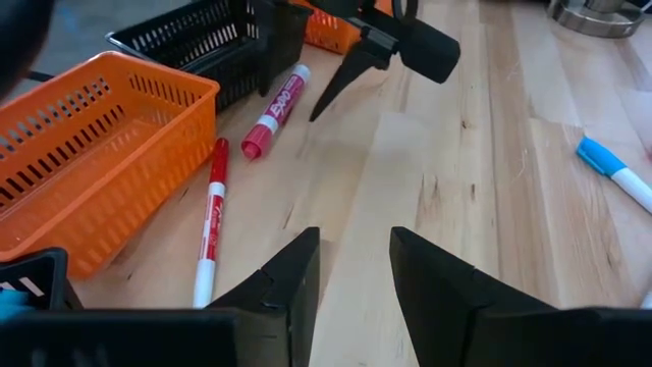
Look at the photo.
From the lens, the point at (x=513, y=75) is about 13.6 in away.
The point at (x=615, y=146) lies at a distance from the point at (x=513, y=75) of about 4.6 in.
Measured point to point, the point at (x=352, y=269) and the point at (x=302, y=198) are 2.5 in apart.
